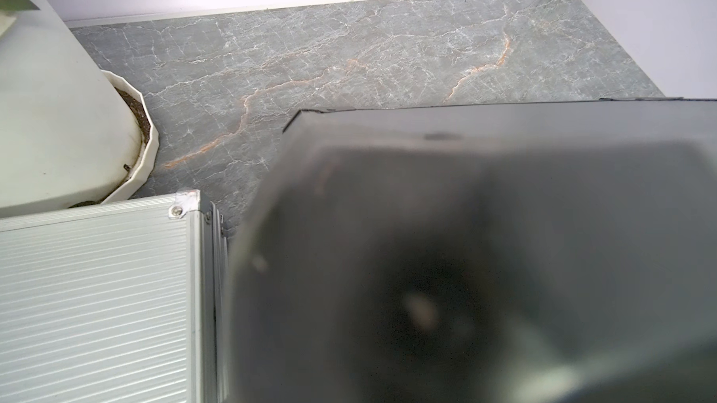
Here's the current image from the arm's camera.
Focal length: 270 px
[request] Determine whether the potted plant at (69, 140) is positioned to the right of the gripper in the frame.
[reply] No
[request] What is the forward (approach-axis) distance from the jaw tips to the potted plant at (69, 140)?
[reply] 119 mm
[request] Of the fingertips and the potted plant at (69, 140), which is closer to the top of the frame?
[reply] The potted plant at (69, 140)
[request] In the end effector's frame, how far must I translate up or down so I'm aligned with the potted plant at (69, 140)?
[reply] Up: 41 mm
